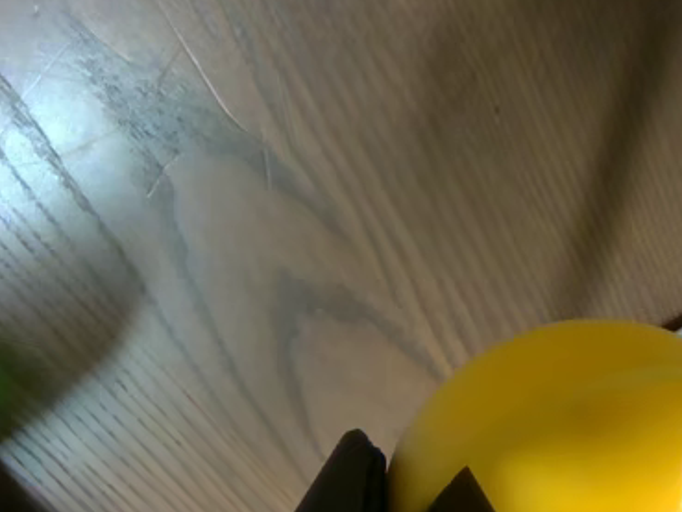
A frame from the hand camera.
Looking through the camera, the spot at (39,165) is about 9.2 inches away.
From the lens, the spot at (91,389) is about 10.5 inches away.
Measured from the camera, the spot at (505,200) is 10.0 inches away.
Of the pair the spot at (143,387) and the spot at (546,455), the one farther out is the spot at (143,387).
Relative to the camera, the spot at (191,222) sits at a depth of 9.6 inches.
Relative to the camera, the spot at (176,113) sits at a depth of 9.0 inches.
